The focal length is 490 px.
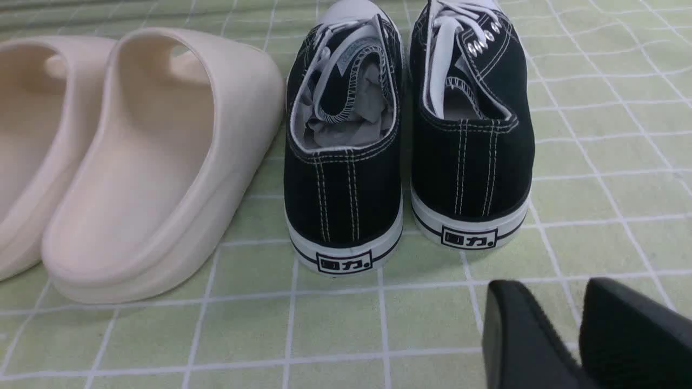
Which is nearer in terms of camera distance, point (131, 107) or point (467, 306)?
point (467, 306)

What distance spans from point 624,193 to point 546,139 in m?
0.069

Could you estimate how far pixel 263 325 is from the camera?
26.3cm

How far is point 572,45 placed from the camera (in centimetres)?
45.8

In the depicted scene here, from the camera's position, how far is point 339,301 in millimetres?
269

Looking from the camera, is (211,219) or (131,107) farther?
(131,107)

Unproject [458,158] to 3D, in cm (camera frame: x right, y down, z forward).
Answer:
(5.2, -2.3, 24.7)

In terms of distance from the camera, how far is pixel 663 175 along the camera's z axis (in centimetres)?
32.3

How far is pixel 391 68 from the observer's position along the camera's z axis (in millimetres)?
295

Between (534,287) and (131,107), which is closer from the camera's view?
(534,287)

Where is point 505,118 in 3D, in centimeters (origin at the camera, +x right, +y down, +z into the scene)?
(7.3, -4.2, 24.1)

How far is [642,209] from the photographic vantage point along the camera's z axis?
0.990 ft

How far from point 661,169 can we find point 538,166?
0.078m

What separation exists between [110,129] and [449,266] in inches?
9.34

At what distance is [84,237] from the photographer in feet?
0.939

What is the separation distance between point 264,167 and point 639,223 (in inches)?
9.79

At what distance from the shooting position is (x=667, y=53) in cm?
43.4

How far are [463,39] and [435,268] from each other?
132mm

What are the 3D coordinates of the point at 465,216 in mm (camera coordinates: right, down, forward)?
(60, 7, 267)

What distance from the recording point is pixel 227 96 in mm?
324

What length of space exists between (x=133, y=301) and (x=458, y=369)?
18.3 cm
